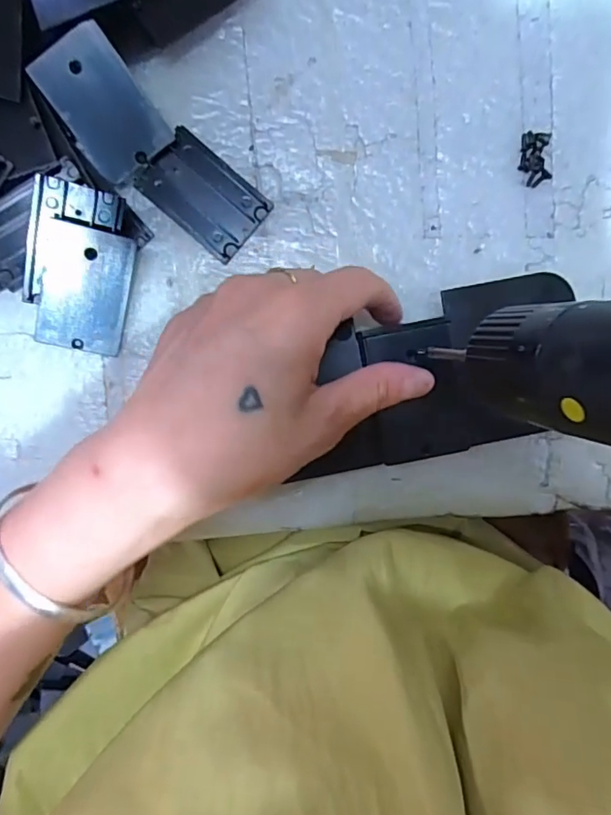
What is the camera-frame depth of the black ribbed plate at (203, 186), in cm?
24.7
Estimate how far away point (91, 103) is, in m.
0.230
